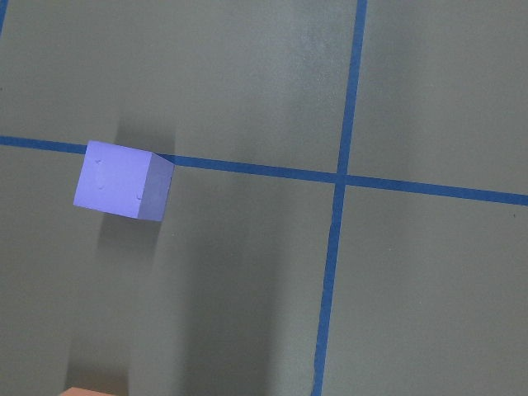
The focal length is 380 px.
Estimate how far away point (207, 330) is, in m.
0.373
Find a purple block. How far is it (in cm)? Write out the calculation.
Position in the image: (124, 181)
Opposite edges: (80, 171), (168, 190)
Size in pixels = √((168 − 80)² + (190 − 171)²) = 90 px
Physical size ≈ 8.1 cm
Depth = focal length × physical size / size in pixels = 380 × 8.1 / 90 = 34.2 cm
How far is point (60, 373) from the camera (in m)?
0.382
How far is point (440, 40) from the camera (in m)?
0.384
